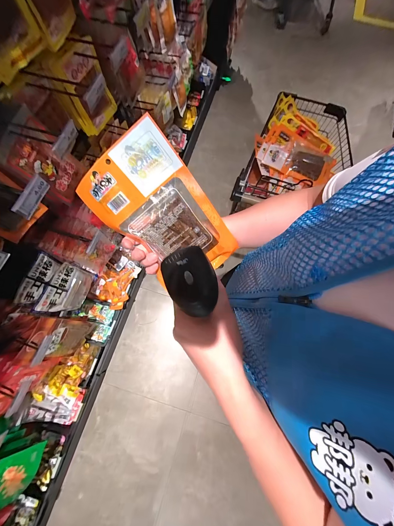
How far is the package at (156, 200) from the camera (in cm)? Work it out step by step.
Opposite edges: (108, 148), (220, 266)
True size ≈ 27.3 cm
Size in pixels = √((220 − 108)² + (266 − 148)²) = 163 px
Focal length ≈ 210 px
Distance = focal length × true size / size in pixels = 210 × 27.3 / 163 = 35.2 cm
